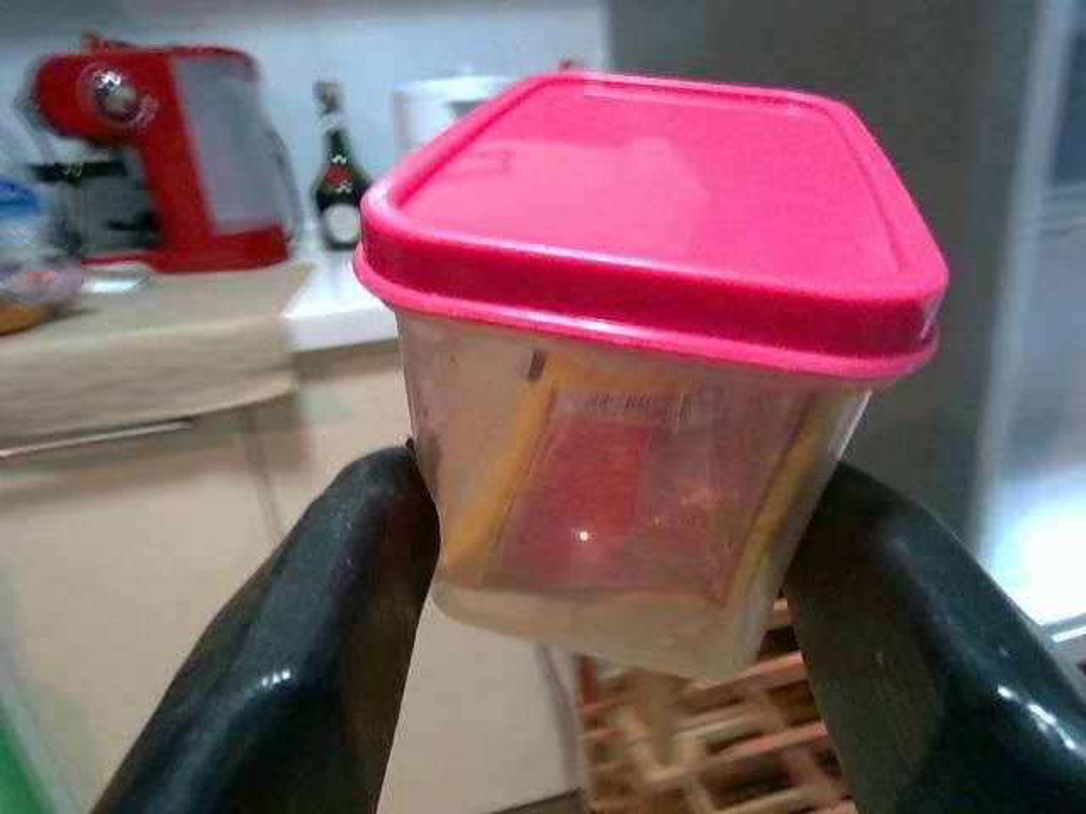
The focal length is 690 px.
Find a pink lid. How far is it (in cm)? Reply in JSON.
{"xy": [645, 341], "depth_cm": 6.6}
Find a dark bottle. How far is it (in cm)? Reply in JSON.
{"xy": [341, 168], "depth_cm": 99.8}
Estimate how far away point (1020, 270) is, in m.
0.268
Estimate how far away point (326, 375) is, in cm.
65.5
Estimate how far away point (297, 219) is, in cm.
107.4
